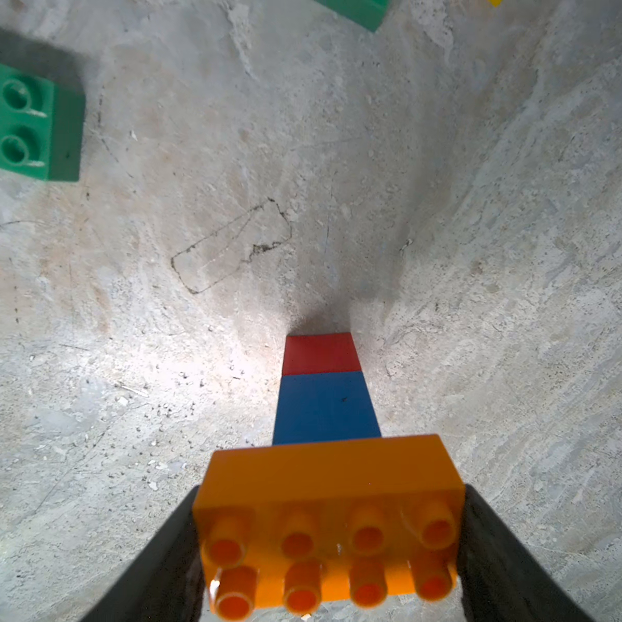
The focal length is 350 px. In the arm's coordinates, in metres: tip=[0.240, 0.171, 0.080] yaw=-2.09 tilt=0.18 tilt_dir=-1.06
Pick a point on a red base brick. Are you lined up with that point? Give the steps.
Red base brick: at (321, 352)
Spot straight below the gripper: (329, 506)
Offset right in the picture ≈ 0.003 m
Offset up in the picture ≈ 0.013 m
Picture right, in the arm's axes = (cos(yaw), sin(yaw)) = (cos(-2.09), sin(-2.09)) = (-0.496, -0.868)
Picture up, in the arm's axes = (-sin(yaw), cos(yaw)) = (0.868, -0.496)
Move = offset right · picture right + offset up · picture up = 0.003 · (-0.496, -0.868) + 0.013 · (0.868, -0.496) = (0.010, -0.009) m
Goal = tip + move = (0.240, 0.171) + (0.010, -0.009) = (0.250, 0.162) m
Distance to move = √(0.010² + (-0.009)²) = 0.013 m
Lined up (within 0.02 m)? 0.013 < 0.02, so yes
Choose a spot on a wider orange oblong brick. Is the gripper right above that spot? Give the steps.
Wider orange oblong brick: at (331, 473)
Spot straight below the gripper: (329, 506)
Offset right in the picture ≈ 0.000 m
Offset up in the picture ≈ 0.015 m
Picture right, in the arm's axes = (cos(yaw), sin(yaw)) = (cos(-2.09), sin(-2.09)) = (-0.496, -0.868)
Picture up, in the arm's axes = (-sin(yaw), cos(yaw)) = (0.868, -0.496)
Move = offset right · picture right + offset up · picture up = 0.000 · (-0.496, -0.868) + 0.015 · (0.868, -0.496) = (0.013, -0.007) m
Goal = tip + move = (0.240, 0.171) + (0.013, -0.007) = (0.253, 0.164) m
Distance to move = √(0.013² + (-0.007)²) = 0.015 m
Lined up (within 0.02 m)? 0.015 < 0.02, so yes
